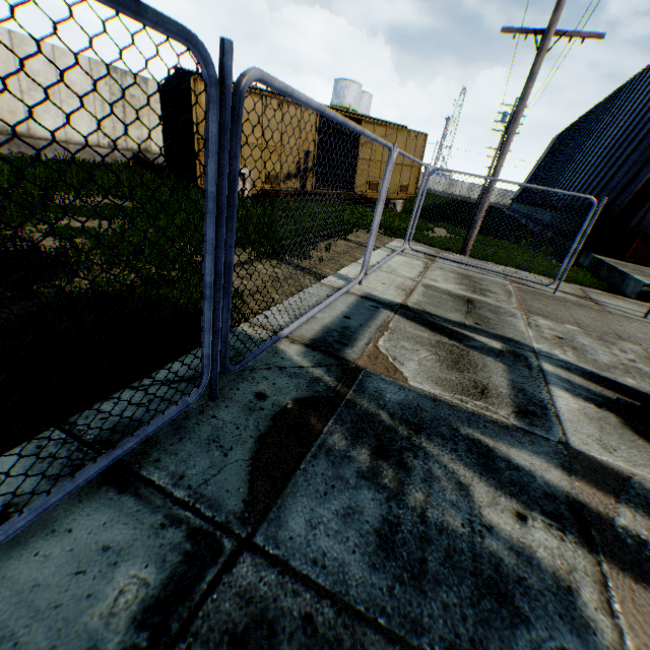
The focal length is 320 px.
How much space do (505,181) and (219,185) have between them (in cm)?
772

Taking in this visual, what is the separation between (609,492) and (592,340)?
151 inches

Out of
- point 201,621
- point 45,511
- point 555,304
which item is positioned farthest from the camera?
point 555,304

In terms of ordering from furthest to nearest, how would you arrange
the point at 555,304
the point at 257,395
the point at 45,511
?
the point at 555,304 → the point at 257,395 → the point at 45,511

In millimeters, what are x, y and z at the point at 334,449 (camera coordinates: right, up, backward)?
(69, -888, -2320)

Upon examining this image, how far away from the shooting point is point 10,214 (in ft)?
19.1

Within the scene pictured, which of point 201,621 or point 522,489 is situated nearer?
point 201,621

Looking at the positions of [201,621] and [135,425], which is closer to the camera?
[201,621]

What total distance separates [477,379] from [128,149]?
1721 centimetres

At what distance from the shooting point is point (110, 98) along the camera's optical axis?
13.1m

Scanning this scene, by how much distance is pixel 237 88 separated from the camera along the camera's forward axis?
1.72 m

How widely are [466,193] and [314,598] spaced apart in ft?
266

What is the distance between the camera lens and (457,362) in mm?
3836

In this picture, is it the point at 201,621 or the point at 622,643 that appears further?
the point at 622,643

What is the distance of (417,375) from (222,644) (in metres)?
2.63

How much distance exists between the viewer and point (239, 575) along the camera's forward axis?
1.54 meters

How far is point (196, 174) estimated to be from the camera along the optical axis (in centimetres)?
1127

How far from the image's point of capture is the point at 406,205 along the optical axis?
74.4 ft

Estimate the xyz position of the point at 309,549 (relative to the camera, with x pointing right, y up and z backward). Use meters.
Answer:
(-0.08, -1.17, -1.69)

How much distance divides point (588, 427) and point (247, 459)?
3.22 m

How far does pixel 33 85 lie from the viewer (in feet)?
35.7

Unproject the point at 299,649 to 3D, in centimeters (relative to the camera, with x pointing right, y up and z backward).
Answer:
(-11, -134, -134)

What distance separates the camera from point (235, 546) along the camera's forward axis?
1.64 meters
